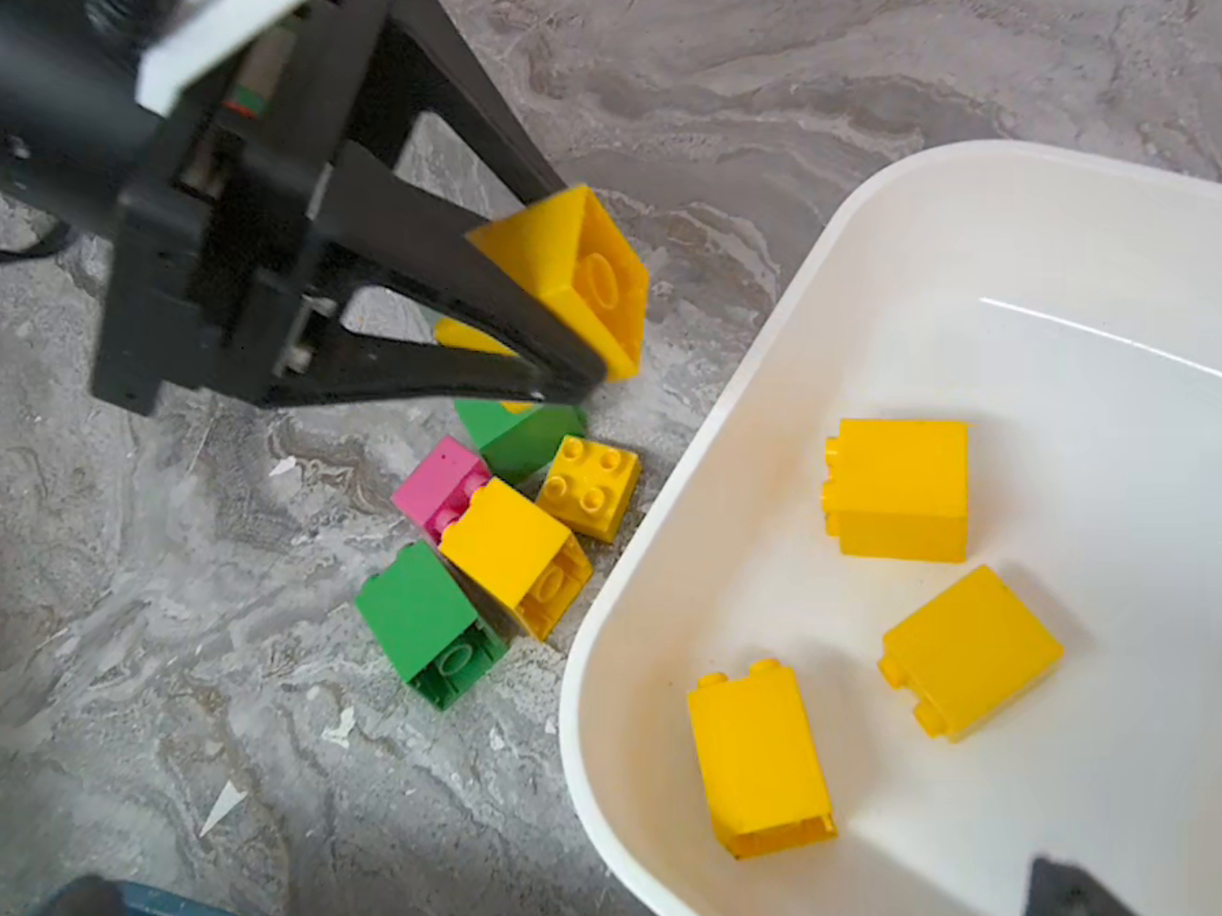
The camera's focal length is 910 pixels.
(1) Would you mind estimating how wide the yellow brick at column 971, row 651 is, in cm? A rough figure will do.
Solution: 4 cm.
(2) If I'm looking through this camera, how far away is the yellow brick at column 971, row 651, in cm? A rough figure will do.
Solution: 27 cm.
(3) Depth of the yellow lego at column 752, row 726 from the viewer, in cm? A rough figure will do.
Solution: 26 cm.
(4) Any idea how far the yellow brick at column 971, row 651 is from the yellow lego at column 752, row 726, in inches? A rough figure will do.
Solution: 3 in.
